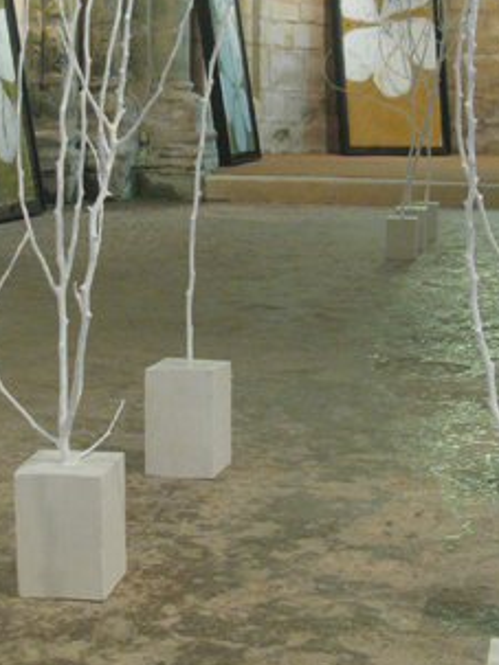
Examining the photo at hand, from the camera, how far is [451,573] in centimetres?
234

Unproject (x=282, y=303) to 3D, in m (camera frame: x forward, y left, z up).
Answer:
(5.07, -0.13, 0.11)

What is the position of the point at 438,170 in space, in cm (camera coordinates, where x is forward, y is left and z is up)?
(1105, -158, 136)

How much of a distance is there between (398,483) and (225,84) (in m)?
8.45

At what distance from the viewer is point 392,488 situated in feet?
9.24

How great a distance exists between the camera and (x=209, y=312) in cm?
484

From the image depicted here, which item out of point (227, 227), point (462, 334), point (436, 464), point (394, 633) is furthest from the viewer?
point (227, 227)

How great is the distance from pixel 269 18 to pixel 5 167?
17.5 feet

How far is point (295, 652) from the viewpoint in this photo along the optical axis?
6.55ft

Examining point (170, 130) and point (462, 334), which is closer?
point (462, 334)

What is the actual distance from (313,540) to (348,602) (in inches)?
11.6

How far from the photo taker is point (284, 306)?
5025 mm

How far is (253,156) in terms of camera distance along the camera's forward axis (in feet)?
38.4

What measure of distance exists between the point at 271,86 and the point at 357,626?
11.1 metres

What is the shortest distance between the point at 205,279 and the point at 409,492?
2.96 metres

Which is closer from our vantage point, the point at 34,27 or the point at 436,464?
the point at 436,464

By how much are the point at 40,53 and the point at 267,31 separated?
13.5 ft

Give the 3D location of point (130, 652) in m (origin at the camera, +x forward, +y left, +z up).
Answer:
(2.00, 0.17, -0.47)

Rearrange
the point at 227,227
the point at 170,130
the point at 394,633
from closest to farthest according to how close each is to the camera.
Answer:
the point at 394,633
the point at 227,227
the point at 170,130

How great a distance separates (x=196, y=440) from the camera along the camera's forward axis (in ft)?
9.32

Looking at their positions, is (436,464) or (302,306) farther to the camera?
(302,306)

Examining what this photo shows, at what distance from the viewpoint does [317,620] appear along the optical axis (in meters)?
2.12

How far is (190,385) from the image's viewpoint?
283 centimetres
